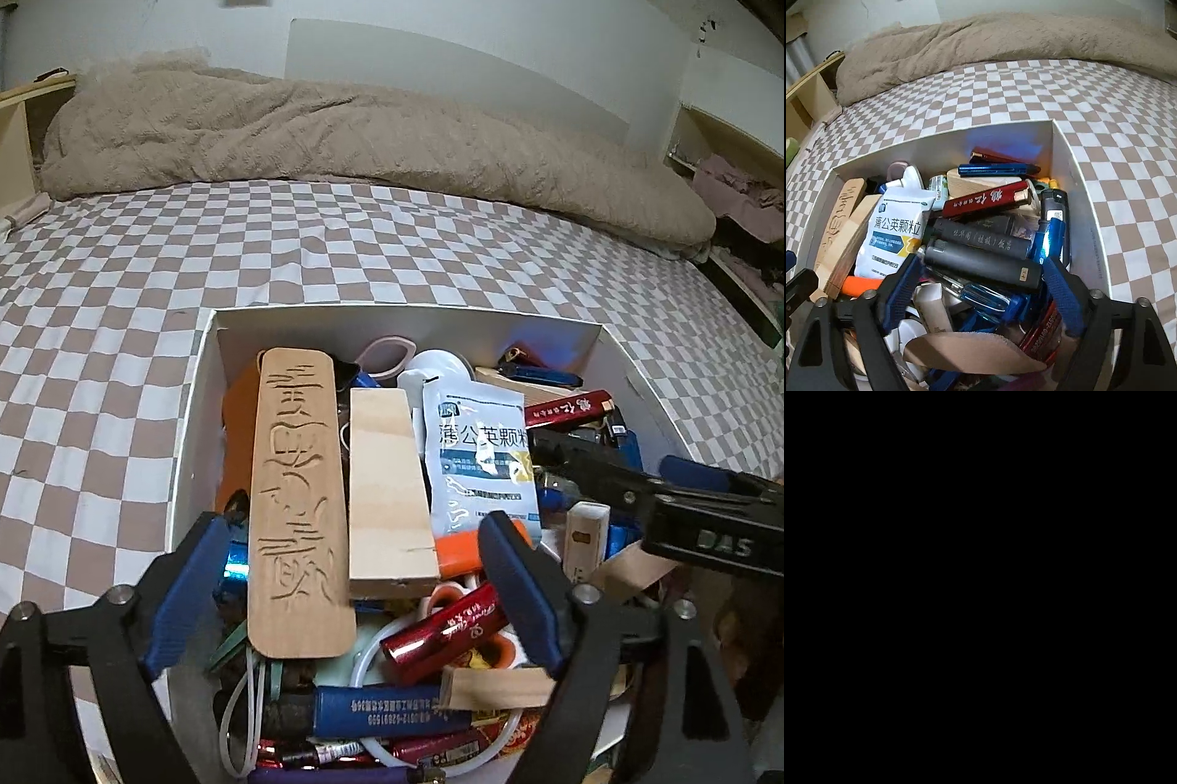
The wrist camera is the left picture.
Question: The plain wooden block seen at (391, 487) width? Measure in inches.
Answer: 1.2

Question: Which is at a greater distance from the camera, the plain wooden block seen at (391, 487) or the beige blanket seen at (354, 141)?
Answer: beige blanket

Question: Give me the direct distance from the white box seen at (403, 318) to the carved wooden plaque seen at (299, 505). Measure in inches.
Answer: 5.6

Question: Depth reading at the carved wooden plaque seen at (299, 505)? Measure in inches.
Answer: 6.3

